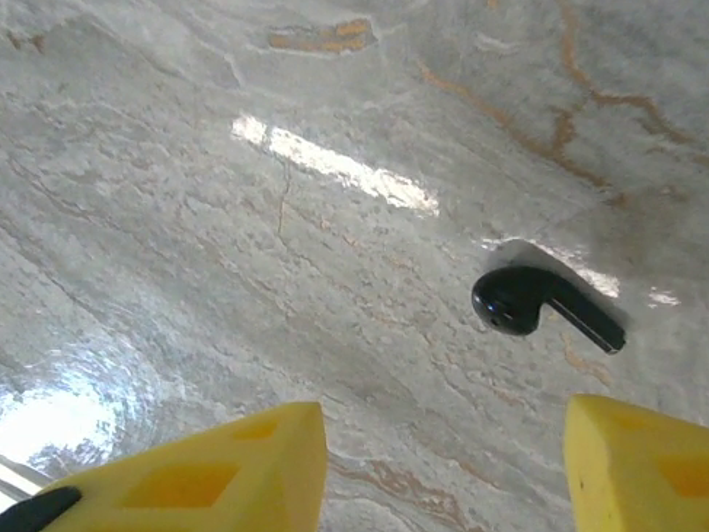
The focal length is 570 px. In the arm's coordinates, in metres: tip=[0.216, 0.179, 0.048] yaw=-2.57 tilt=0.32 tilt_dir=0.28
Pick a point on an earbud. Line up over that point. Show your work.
Earbud: at (510, 296)
Spot straight below the gripper: (486, 331)
Offset right in the picture ≈ 0.005 m
Offset up in the picture ≈ 0.009 m
Picture right, in the arm's axes = (cos(yaw), sin(yaw)) = (cos(-2.57), sin(-2.57)) = (-0.841, -0.541)
Picture up, in the arm's axes = (-sin(yaw), cos(yaw)) = (0.541, -0.841)
Move = offset right × picture right + offset up × picture up = 0.005 × (-0.841, -0.541) + 0.009 × (0.541, -0.841) = (0.001, -0.010) m
Target = tip + move = (0.216, 0.179) + (0.001, -0.010) = (0.217, 0.169) m
Distance to move = √(0.001² + (-0.010)²) = 0.010 m
Lined up before moving (within 0.02 m)? 0.010 < 0.02, so yes
